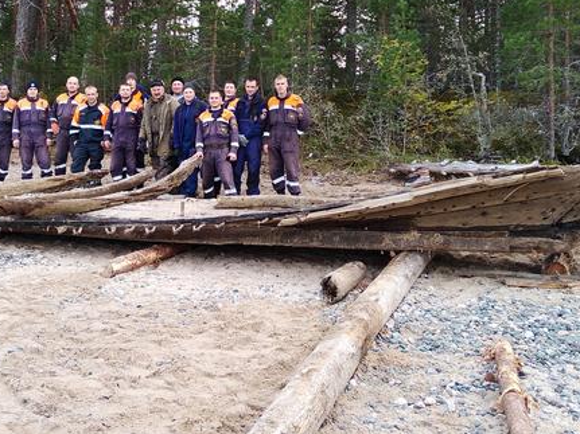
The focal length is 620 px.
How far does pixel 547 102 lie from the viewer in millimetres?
15228

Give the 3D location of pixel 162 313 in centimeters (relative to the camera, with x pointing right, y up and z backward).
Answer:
(-106, -80, -506)

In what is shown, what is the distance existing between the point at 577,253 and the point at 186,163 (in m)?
5.51

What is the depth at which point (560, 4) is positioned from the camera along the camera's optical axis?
46.7 ft

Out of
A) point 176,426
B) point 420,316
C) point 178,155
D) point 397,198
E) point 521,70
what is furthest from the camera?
point 521,70

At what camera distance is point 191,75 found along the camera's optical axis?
1704 centimetres

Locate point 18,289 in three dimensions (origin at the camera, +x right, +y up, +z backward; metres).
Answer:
(-2.55, -0.69, -5.59)

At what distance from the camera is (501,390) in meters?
3.70

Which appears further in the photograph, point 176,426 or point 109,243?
point 109,243

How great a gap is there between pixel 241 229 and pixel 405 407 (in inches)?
139

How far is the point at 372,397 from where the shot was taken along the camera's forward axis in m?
3.63

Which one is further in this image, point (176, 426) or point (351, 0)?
point (351, 0)

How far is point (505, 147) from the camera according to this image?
51.4ft

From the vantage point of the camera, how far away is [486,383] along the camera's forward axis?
3837 millimetres

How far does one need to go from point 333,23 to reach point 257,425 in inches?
773

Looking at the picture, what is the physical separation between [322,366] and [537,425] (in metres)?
1.11

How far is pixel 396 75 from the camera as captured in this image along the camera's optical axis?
49.1ft

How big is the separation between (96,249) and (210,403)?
4.65m

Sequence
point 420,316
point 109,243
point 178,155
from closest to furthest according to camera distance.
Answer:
point 420,316 < point 109,243 < point 178,155

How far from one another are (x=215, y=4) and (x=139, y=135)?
6.51m

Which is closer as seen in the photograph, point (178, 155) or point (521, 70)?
point (178, 155)

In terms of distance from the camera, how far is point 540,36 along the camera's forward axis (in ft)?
49.6

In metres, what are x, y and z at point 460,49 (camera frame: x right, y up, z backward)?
(4.89, 4.88, -18.58)
